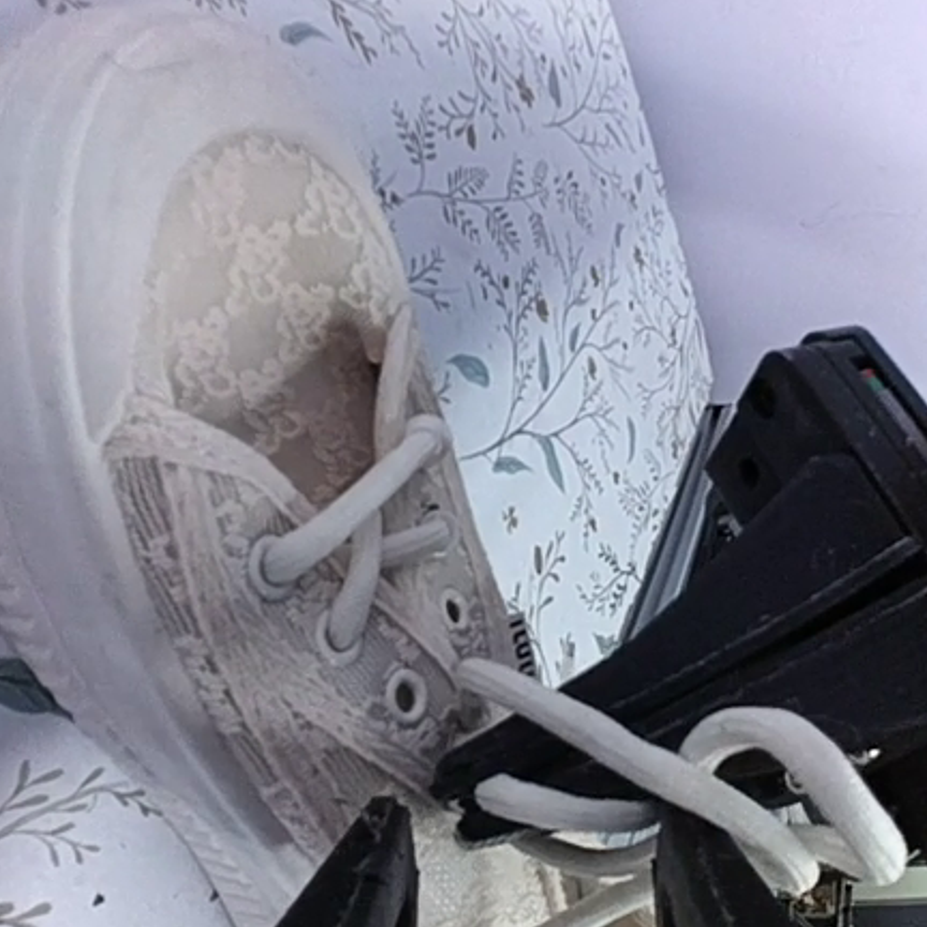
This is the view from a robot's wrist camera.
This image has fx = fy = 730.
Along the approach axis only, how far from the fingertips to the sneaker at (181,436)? Something like 14 millimeters.
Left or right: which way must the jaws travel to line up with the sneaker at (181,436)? Left for the sneaker at (181,436).
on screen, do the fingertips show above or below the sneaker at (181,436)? The fingertips appear below the sneaker at (181,436) in the image.
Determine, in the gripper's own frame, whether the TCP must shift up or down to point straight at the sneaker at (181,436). The gripper should go up.
